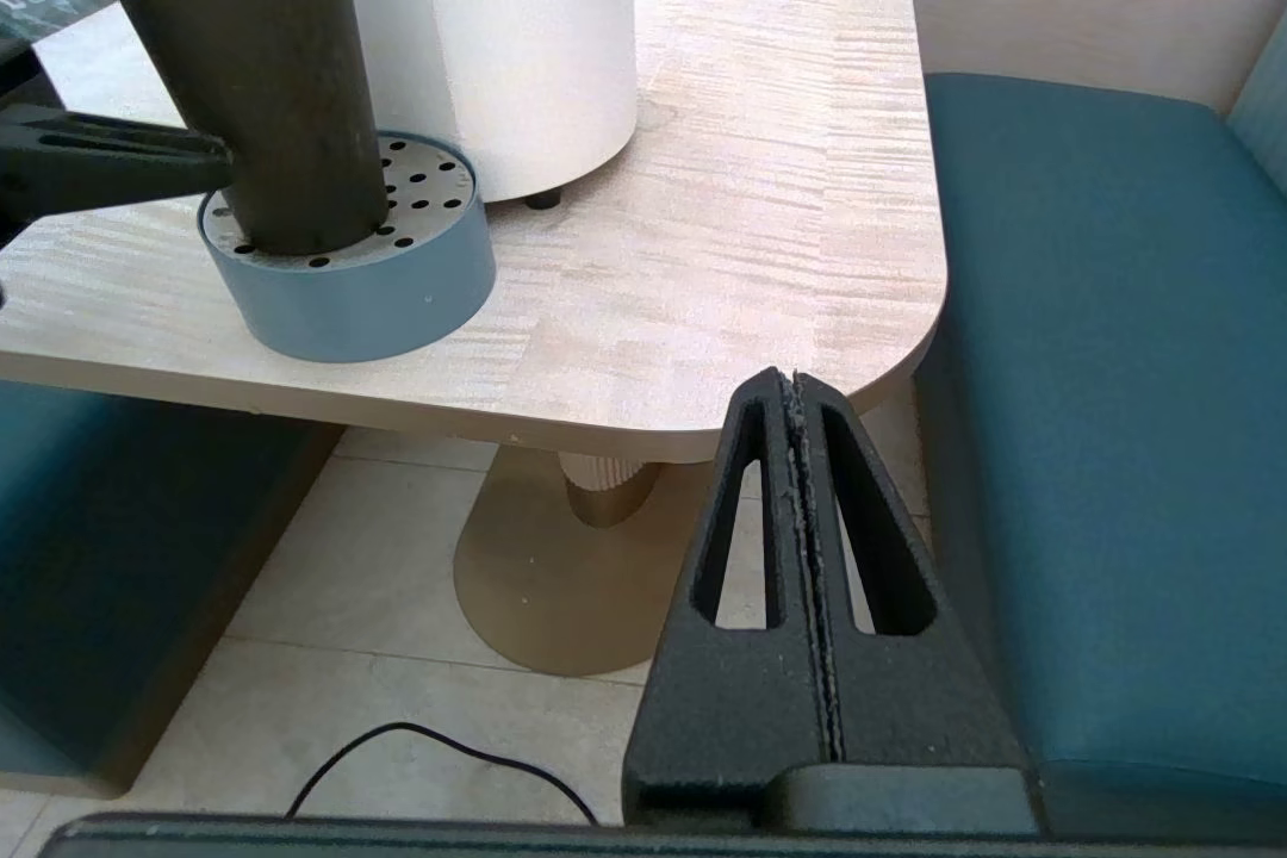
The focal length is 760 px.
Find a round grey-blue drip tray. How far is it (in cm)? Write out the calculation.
Location: (356, 287)
Opposite edges: (235, 302), (484, 208)
Size in the image = √((484 − 235)² + (302 − 208)²) = 266 px
Physical size ≈ 11.1 cm
Distance from the camera = focal length × physical size / size in the image = 760 × 11.1 / 266 = 31.7 cm
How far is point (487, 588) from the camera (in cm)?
100.6
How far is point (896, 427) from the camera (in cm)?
111.8
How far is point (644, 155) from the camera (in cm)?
46.8
